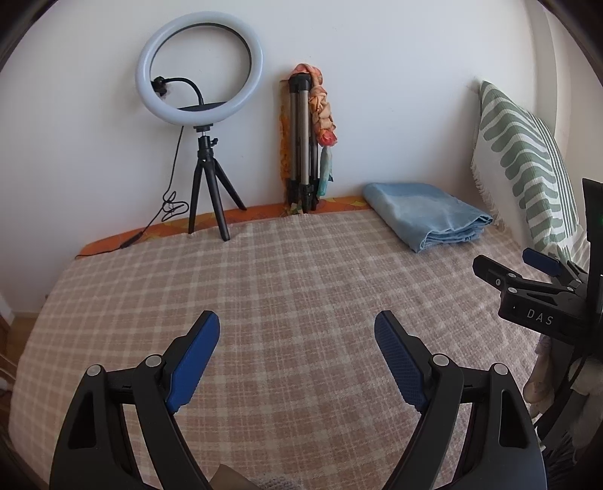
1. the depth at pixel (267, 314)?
The depth is 29.6 cm.
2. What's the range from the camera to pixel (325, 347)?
Somewhere near 25.4 cm.
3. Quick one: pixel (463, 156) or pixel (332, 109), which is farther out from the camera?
Pixel (463, 156) is the farther one.
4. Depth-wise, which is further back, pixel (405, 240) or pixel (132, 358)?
Pixel (405, 240), by depth.
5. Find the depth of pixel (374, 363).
It's about 23.0 cm away.
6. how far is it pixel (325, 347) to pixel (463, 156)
roughly 72.0 cm
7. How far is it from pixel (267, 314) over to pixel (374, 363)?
Roughly 15.1 cm in a straight line.
